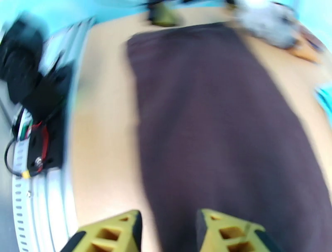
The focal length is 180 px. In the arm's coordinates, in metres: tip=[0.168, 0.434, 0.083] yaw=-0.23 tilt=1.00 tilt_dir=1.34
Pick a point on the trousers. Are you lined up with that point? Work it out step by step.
Trousers: pixel (215, 124)
Where the gripper would land, going straight down: (174, 219)
Error right in the image ≈ 0.048 m
Error up in the image ≈ 0.099 m
Image right, in the arm's axes = (cos(yaw), sin(yaw)) = (cos(-0.23), sin(-0.23)) = (0.974, -0.228)
Image up, in the arm's axes = (-sin(yaw), cos(yaw)) = (0.228, 0.974)
Move = error right × image right + error up × image up = 0.048 × (0.974, -0.228) + 0.099 × (0.228, 0.974) = (0.069, 0.085) m
New position = tip + move = (0.168, 0.434) + (0.069, 0.085) = (0.237, 0.519) m
Length of the move = √(0.069² + 0.085²) = 0.109 m
Lined up (within 0.02 m)? 0.109 ≥ 0.02, so no
